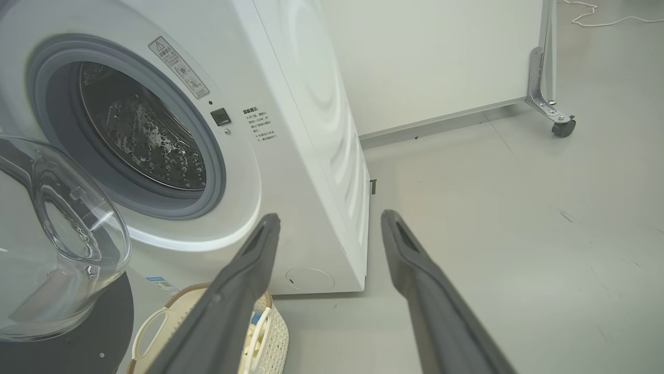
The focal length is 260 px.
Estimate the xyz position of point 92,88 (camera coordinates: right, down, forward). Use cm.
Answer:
(-43.9, -17.7, 45.4)

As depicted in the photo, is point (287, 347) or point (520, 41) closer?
point (287, 347)

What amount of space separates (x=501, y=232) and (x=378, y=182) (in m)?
0.394

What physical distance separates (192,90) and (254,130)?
0.320 feet

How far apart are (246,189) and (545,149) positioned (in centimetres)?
84.1

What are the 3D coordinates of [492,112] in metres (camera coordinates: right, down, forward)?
(0.622, -0.277, 0.979)

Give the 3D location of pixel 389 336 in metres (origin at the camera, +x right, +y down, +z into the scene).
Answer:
(0.115, 0.297, 0.498)

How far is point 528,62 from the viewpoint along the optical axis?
802mm

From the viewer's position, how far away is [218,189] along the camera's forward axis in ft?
1.463

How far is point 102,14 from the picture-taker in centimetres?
28.7

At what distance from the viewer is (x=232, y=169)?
416 mm

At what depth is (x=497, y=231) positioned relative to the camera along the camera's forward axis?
0.597m

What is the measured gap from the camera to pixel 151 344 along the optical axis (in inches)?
20.34

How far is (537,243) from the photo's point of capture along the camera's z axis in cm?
54.2

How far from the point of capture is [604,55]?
1.039 meters

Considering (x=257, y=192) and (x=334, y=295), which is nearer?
(x=257, y=192)

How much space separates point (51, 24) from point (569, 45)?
184.8 centimetres

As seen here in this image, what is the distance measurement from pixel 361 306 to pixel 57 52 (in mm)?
670

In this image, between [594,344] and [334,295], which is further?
[334,295]

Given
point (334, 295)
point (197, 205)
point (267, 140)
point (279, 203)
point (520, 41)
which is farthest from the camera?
point (520, 41)

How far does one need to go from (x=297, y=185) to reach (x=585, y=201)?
670 millimetres

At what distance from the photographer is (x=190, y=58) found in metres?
0.305

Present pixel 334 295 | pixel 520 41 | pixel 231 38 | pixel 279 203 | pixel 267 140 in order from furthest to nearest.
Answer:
pixel 520 41 > pixel 334 295 > pixel 279 203 > pixel 267 140 > pixel 231 38
